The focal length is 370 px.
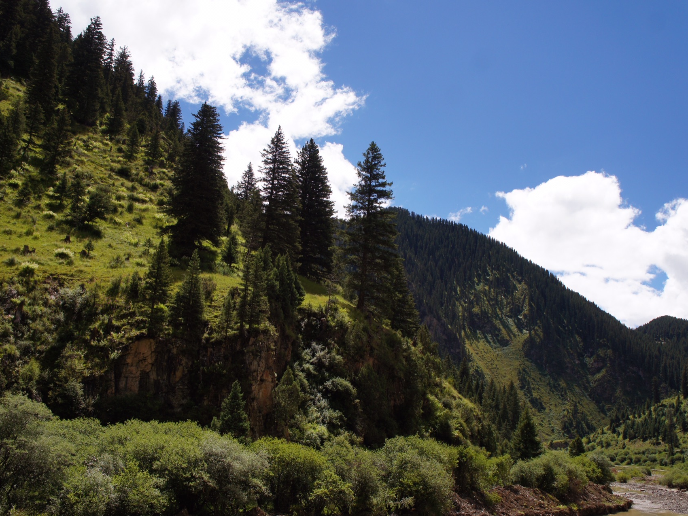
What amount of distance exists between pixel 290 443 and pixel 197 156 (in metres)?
25.5

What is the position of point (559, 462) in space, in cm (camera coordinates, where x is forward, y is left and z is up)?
(3573, -2054, -1956)

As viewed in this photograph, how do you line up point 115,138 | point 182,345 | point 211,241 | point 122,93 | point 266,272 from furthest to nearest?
point 122,93
point 115,138
point 211,241
point 266,272
point 182,345

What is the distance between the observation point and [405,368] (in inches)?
1197

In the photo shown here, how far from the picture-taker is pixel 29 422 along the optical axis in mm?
11842

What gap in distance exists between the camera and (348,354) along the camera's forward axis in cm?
2725

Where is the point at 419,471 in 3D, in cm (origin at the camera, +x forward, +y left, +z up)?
(1941, -391, -1108)

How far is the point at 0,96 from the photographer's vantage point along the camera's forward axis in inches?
1916

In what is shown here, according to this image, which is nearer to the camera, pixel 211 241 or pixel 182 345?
pixel 182 345

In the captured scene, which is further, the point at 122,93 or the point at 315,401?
the point at 122,93

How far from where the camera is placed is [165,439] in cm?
1413

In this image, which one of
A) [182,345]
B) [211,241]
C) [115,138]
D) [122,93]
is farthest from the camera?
[122,93]

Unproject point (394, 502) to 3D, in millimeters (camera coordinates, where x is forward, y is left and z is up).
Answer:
(18747, -2534, -12255)

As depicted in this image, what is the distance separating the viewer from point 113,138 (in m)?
63.5

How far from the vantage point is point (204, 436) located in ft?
48.8

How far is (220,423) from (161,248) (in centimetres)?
1046

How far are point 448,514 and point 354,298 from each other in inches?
710

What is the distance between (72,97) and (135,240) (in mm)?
46928

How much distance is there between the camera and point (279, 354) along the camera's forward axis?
23.4 meters

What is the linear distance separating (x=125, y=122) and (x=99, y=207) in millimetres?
40871

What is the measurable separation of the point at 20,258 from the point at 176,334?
12060 millimetres

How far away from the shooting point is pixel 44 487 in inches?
452

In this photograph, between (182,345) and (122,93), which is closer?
(182,345)
